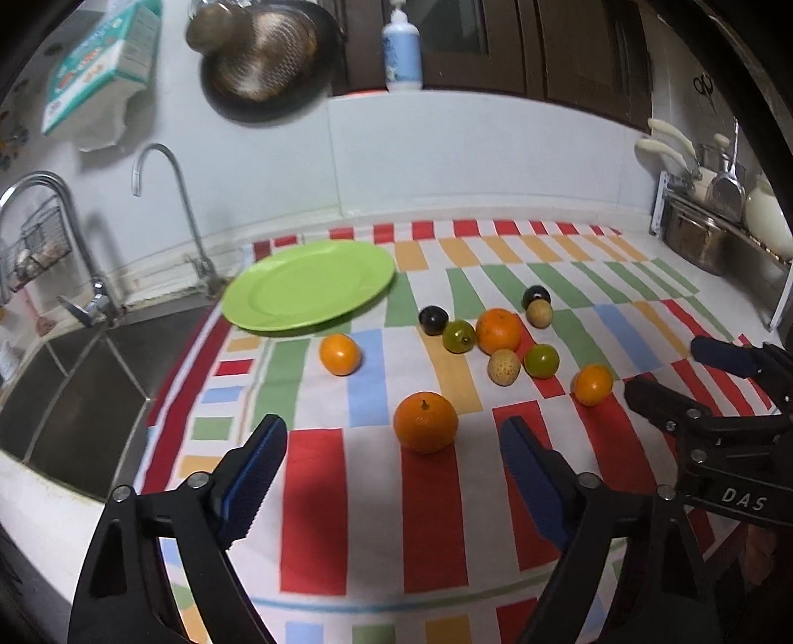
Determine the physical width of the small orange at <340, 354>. about 3.7 cm
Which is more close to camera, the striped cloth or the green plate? the striped cloth
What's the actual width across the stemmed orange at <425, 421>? about 3.9 cm
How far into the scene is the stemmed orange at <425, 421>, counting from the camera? about 17.2 cm
